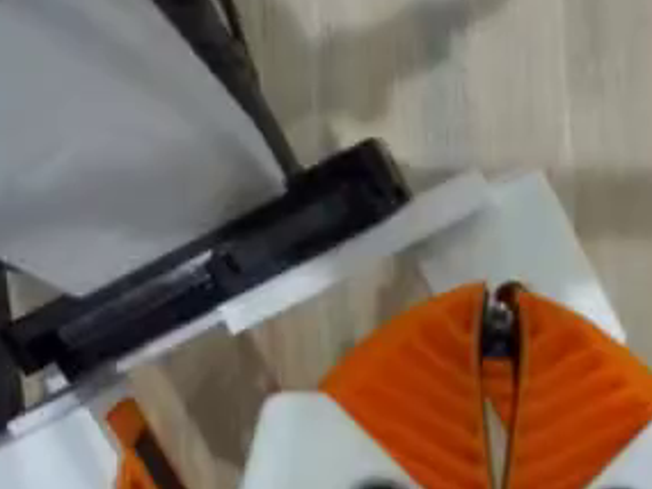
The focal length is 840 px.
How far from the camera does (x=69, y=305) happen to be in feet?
0.700

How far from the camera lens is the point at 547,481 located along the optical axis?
5.64 inches

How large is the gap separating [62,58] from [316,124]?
0.252 meters

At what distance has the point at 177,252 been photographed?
207 millimetres

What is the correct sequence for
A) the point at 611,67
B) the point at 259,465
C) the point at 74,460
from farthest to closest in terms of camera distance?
the point at 611,67
the point at 74,460
the point at 259,465

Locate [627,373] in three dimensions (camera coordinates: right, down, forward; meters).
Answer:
(0.061, 0.026, 0.162)

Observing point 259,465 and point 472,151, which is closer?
point 259,465

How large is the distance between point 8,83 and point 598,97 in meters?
0.294

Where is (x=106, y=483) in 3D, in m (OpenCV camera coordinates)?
(-0.057, 0.064, 0.232)

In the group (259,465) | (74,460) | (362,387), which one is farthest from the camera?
(74,460)

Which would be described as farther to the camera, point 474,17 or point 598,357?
point 474,17

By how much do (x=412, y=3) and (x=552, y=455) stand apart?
0.914ft

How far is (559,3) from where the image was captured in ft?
1.237

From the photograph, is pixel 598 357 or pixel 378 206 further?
pixel 378 206

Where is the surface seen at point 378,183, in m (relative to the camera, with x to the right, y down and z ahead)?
(0.013, -0.014, 0.199)

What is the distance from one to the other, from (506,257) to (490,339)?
3.8cm

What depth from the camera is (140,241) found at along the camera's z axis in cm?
19.8

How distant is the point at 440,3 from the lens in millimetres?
384

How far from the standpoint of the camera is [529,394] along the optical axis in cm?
16.3

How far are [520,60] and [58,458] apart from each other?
26.0cm

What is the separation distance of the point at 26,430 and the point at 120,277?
2.21 inches

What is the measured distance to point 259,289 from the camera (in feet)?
0.669

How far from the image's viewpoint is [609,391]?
0.526 ft
